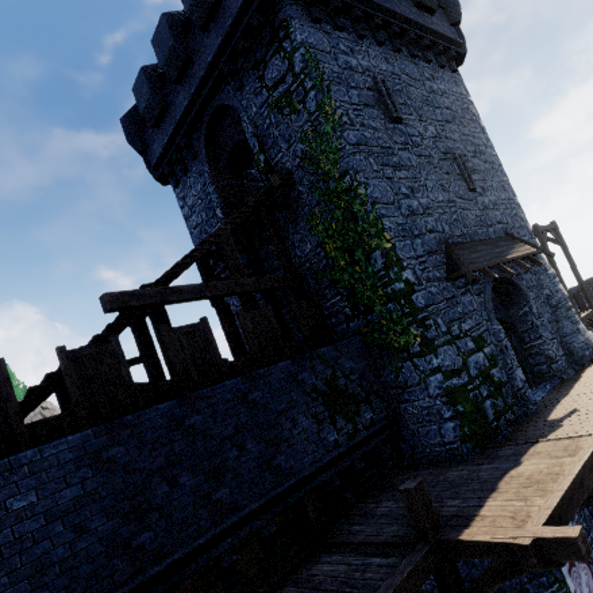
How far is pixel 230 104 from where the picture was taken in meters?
15.5

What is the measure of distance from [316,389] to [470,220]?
8290mm

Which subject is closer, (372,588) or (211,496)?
(372,588)

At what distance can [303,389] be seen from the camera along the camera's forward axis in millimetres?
10522

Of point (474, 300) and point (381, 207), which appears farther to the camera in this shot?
point (474, 300)

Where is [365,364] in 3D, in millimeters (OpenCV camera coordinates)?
(2031, 1955, 12225)

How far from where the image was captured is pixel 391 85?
47.8ft

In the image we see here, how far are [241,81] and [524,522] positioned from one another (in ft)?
48.1

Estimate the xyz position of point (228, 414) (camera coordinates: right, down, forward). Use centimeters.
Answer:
(-135, 245, 911)

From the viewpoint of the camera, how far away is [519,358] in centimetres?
1488

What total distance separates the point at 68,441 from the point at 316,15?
1277 centimetres

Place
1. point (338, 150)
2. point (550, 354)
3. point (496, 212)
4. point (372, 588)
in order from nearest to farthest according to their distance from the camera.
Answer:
point (372, 588), point (338, 150), point (550, 354), point (496, 212)

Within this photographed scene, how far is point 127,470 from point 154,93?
15103mm

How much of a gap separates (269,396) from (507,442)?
20.6ft

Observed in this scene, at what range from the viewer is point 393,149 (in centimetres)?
1324

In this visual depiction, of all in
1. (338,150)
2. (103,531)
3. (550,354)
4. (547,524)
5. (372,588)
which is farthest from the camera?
(550,354)

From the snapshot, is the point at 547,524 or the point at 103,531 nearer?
the point at 547,524

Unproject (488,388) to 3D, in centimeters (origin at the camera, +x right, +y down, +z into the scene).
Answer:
(546, 261, 1159)

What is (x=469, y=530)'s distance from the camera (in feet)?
22.3

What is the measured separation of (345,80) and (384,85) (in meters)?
1.77

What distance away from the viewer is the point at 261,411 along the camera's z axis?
9595mm

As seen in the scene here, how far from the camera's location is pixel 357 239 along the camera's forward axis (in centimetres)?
1219

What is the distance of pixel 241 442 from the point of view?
902 centimetres
